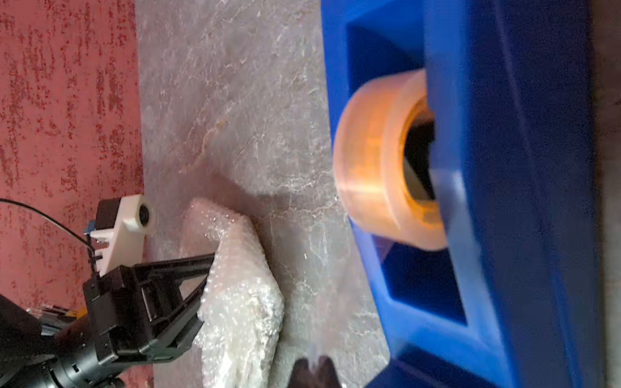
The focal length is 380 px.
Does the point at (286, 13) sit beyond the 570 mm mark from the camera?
no
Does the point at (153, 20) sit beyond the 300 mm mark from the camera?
yes
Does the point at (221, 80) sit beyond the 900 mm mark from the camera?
no
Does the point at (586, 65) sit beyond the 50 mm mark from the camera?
yes
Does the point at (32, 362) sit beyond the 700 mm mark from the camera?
no
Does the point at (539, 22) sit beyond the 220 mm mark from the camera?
no
